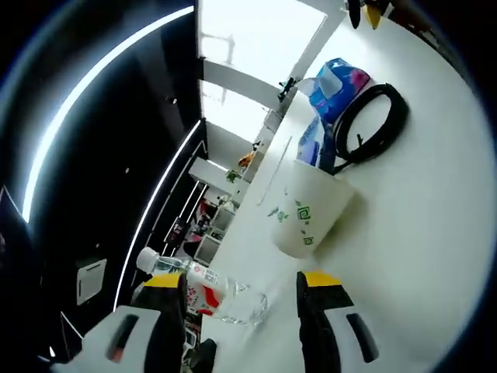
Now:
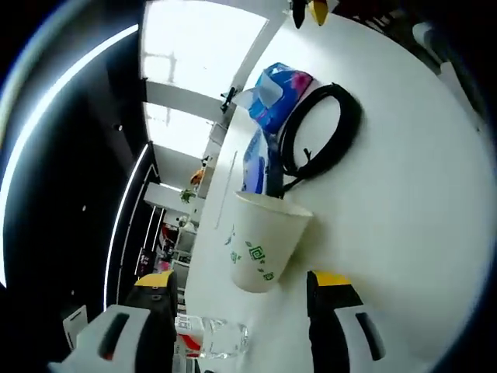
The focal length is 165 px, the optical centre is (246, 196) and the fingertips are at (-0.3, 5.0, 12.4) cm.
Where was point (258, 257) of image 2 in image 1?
[304, 217]
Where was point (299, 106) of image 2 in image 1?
[355, 101]
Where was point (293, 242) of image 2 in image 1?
[337, 212]
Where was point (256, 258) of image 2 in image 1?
[302, 218]
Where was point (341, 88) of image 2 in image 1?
[393, 88]
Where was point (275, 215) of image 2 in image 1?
[326, 178]
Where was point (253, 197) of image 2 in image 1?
[308, 165]
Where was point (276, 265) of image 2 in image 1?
[317, 230]
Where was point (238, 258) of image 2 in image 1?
[285, 217]
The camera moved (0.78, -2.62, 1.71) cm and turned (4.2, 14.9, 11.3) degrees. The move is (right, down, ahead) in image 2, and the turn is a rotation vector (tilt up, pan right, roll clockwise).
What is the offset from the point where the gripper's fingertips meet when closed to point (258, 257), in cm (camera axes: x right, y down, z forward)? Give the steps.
In image 1: (304, 217)
Lens distortion: too large to triangulate
Estimated depth: about 13.0 cm
Right of the camera: about 1.0 cm
Down from the camera: about 5.0 cm
From the fingertips = (right, down, depth) - fingertips = (1.0, 5.0, 13.0) - (-0.3, 5.0, 12.4) = (1.3, 0.0, 0.6) cm
If I closed now, would that point be between the fingertips? maybe
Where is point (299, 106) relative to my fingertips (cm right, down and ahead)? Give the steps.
In image 1: (355, 101)
Lens distortion: too large to triangulate
Estimated depth: about 21.1 cm
Right of the camera: about 8.0 cm
Down from the camera: about -13.5 cm
From the fingertips = (right, down, depth) - fingertips = (8.0, -13.5, 21.1) - (-0.3, 5.0, 12.4) = (8.3, -18.5, 8.7) cm
If I closed now, would that point be between the fingertips? no
